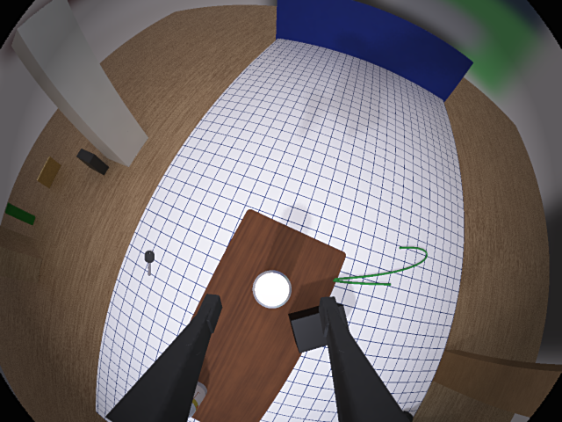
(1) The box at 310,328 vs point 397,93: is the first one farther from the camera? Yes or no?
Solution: No
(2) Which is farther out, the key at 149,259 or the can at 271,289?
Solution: key
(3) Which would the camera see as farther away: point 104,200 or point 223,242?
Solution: point 104,200
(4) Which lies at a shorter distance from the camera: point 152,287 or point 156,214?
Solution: point 152,287
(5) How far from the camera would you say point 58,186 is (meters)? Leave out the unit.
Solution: 1.134
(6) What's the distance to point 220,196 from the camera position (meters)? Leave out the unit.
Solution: 0.440
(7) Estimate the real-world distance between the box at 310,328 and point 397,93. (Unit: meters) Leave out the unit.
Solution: 0.846
